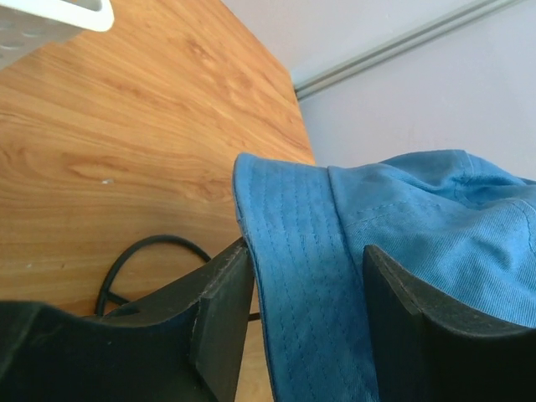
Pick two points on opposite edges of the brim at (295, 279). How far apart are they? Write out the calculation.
Real span ~ 3.9 cm
Edge pixels: (258, 287), (355, 267)
Apparent span = sqrt((355 - 258)**2 + (287 - 267)**2) = 99 px
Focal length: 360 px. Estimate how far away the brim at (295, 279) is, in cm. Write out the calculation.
Depth = focal length * real span / apparent span = 360 * 3.9 / 99 = 14.2 cm
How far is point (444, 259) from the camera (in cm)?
14.0
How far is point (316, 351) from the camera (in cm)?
12.6
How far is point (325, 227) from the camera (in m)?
0.151
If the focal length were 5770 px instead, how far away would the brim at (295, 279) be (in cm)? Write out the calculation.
Depth = focal length * real span / apparent span = 5770 * 3.9 / 99 = 227.3 cm
